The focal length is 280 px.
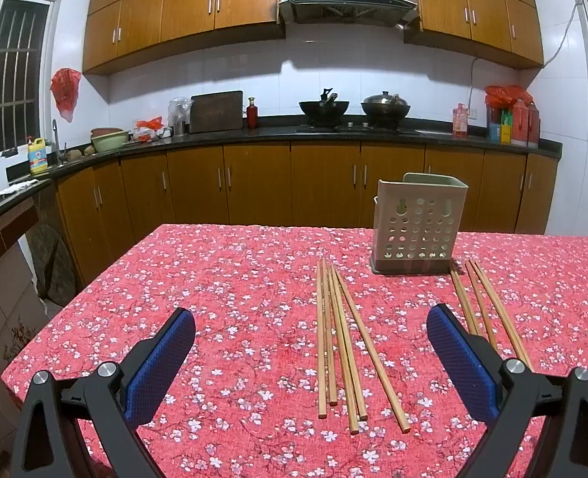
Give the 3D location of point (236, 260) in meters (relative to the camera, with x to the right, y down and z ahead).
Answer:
(-0.095, 0.036, 0.451)

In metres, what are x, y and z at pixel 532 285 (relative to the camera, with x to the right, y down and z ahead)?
(0.384, 0.082, 0.325)

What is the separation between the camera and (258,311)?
0.334 meters

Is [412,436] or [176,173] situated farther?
[176,173]

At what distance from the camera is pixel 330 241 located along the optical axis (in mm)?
507

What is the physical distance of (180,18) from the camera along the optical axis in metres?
1.286

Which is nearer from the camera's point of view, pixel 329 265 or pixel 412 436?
pixel 412 436

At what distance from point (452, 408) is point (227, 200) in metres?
1.529

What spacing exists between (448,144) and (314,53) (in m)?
1.126

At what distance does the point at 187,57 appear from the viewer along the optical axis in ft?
5.648

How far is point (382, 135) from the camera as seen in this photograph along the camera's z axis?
136.0 centimetres

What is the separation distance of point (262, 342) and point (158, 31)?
6.634 feet

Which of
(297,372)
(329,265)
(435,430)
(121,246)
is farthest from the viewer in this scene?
(121,246)

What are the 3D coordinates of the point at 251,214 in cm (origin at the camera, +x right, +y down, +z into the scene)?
(-24.5, -13.9, 160.0)

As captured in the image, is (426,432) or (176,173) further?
(176,173)

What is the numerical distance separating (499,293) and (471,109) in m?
2.062

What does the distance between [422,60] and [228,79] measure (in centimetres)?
145.4

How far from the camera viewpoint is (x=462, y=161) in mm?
1369

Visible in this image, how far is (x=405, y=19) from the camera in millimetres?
1340

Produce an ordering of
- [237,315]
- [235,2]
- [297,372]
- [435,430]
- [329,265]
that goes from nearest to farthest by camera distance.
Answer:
[435,430], [297,372], [237,315], [329,265], [235,2]

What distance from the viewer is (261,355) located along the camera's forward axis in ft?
0.884

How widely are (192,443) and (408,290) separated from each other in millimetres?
320

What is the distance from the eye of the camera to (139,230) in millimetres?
1710
